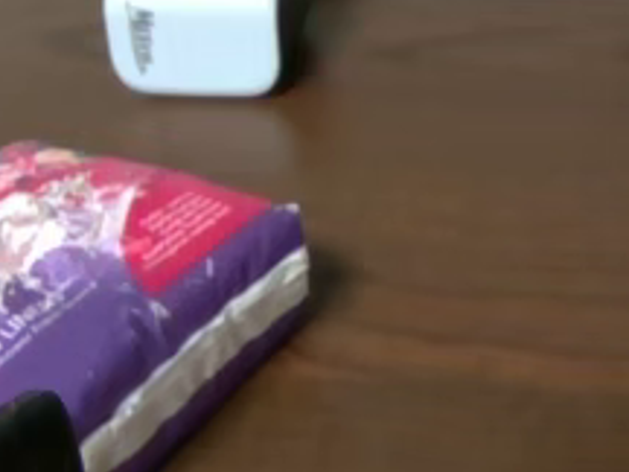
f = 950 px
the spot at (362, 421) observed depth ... 32 centimeters
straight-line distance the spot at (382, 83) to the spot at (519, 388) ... 22 centimeters
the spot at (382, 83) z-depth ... 50 centimeters
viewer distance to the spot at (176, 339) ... 30 centimeters
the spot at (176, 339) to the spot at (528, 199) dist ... 17 centimeters
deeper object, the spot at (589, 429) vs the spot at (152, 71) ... The spot at (152, 71)
